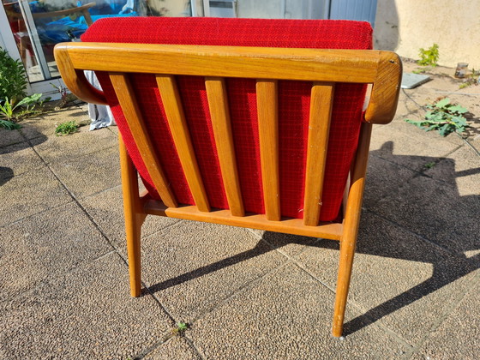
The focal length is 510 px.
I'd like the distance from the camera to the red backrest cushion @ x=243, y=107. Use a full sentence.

Seen from the camera, the red backrest cushion @ x=243, y=107 lies at a depth of 41.3 inches.

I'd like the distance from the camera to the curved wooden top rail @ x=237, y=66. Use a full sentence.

Seen from the camera, the curved wooden top rail @ x=237, y=66 lies at a depth of 37.6 inches.

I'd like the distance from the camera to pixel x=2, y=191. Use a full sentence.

Seen from the camera, pixel x=2, y=191 lies at a depth of 80.7 inches.

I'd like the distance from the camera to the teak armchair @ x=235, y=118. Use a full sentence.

Seen from the camera, the teak armchair @ x=235, y=118 lies at a depth of 42.3 inches.

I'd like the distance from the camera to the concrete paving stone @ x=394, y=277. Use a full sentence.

Seen from the camera, the concrete paving stone @ x=394, y=277 lies at a depth of 59.1 inches.

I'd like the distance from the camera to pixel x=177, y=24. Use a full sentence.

Seen from the camera, pixel x=177, y=24 lies at a depth of 39.5 inches.

